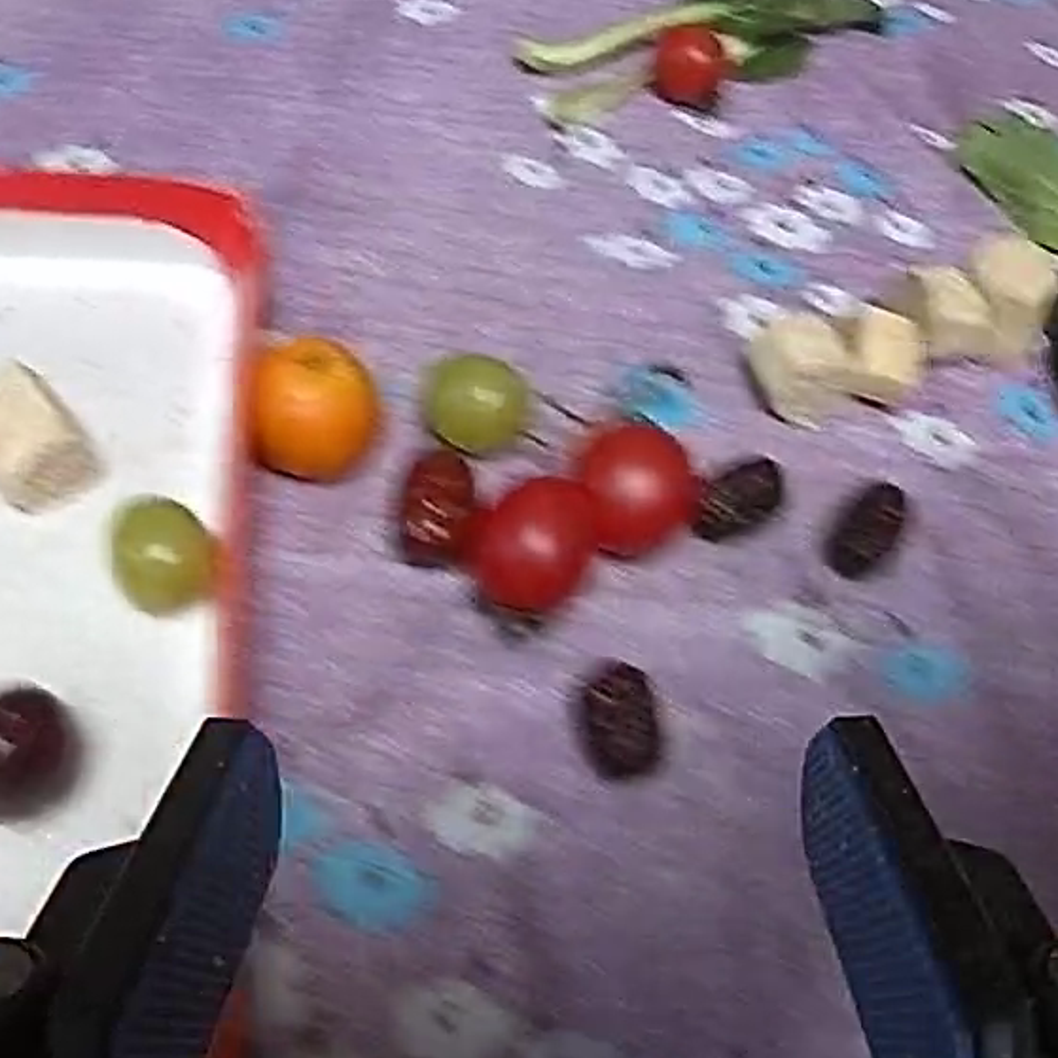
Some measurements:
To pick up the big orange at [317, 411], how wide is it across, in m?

0.032

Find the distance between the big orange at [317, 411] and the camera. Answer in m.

0.278

